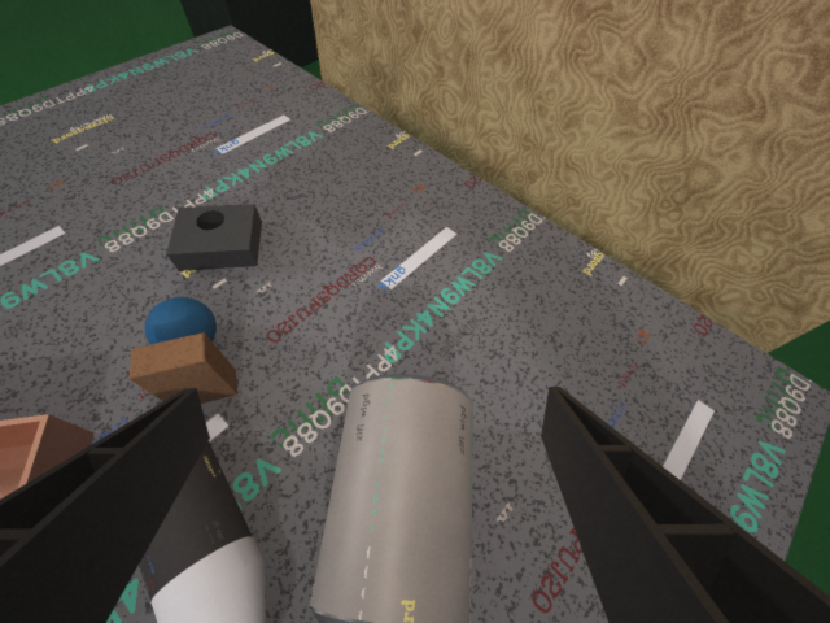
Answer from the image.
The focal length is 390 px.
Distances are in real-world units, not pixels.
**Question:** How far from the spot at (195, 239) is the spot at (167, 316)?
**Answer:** 3 inches.

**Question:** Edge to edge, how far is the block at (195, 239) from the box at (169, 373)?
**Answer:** 4 inches.

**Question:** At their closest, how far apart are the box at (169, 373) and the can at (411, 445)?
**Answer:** 3 inches.

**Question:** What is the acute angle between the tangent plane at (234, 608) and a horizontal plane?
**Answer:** 38 degrees.

